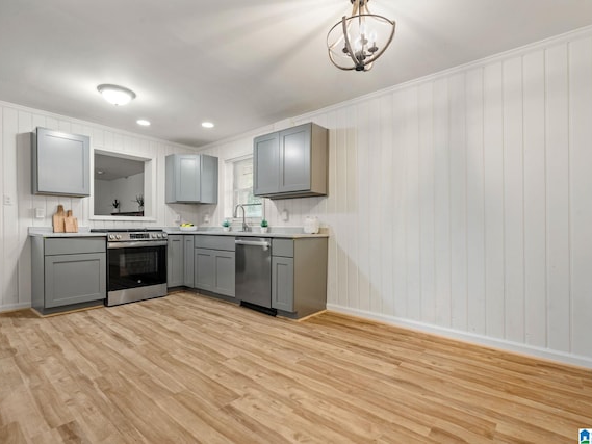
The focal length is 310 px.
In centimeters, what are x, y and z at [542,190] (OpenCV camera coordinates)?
(184, -23, 236)

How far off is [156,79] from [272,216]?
2.13 m

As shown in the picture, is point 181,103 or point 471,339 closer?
point 471,339

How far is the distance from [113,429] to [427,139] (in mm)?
3109

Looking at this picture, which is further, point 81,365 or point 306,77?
point 306,77

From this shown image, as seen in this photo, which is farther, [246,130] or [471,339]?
[246,130]

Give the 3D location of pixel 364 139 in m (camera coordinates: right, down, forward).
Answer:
(0.74, -0.89, 3.33)

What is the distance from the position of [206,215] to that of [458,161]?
3962 millimetres

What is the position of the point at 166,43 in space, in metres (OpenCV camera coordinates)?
(-1.00, -1.38, 2.33)

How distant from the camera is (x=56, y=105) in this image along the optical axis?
346cm

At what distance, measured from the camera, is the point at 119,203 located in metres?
8.80

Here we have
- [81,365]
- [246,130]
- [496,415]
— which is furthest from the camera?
[246,130]

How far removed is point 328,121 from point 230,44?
1.61 metres

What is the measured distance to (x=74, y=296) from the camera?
131 inches

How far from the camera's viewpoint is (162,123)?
13.5ft

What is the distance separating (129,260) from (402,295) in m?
3.27

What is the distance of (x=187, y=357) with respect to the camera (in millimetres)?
2243

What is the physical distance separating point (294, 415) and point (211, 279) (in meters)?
2.72

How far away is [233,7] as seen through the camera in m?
1.97

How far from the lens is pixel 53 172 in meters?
3.49

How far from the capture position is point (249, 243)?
358 cm

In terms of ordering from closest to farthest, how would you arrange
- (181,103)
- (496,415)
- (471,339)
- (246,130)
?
(496,415)
(471,339)
(181,103)
(246,130)

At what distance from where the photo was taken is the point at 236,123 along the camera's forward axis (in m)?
4.16
